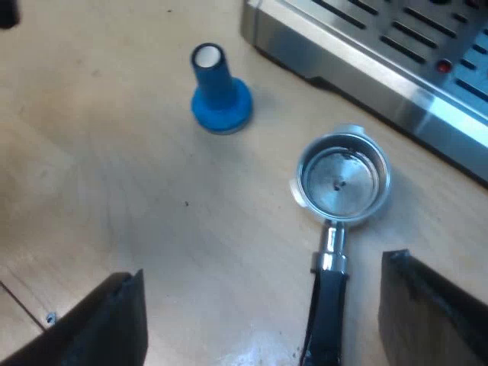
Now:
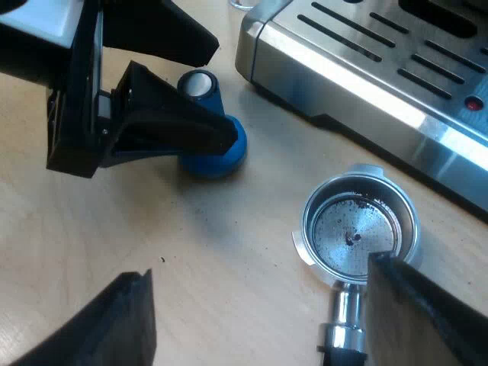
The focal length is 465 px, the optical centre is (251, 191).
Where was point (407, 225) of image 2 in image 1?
[382, 174]
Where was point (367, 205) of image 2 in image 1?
[351, 157]
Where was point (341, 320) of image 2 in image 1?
[329, 249]
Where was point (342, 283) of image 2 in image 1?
[330, 221]
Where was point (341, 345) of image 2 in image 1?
[329, 268]
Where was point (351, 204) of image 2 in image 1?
[338, 157]
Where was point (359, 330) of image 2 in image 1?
[343, 256]
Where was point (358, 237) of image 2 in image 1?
[344, 183]
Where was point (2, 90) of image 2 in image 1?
[36, 57]
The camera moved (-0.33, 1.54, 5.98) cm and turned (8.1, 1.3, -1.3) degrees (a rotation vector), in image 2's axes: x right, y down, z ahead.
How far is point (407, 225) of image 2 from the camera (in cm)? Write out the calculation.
Match in image 1: (382, 174)
Lens distortion: small
Without the rotation = (382, 174) rotated by (-8.1, -1.3, 1.3) degrees = (371, 243)
Parallax in x = 371 - 407 = -36 px
Pixels from centre = 371 - 251 = 120 px
Depth = (focal length × move right - pixels from centre × move ahead) / parallax = (465 × (-0.33) - 120 × 5.98) / (-36) = (-153.45 - 717.6) / (-36) = -871.05 / (-36) = 24.2 cm
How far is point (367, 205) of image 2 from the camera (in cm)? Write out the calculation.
Match in image 1: (351, 157)
Lens distortion: small
Without the rotation = (351, 157) rotated by (-8.1, -1.3, 1.3) degrees = (340, 225)
Parallax in x = 340 - 367 = -27 px
Pixels from centre = 340 - 251 = 89 px
Depth = (focal length × move right - pixels from centre × move ahead) / parallax = (465 × (-0.33) - 89 × 5.98) / (-27) = (-153.45 - 532.22) / (-27) = -685.67 / (-27) = 25.4 cm
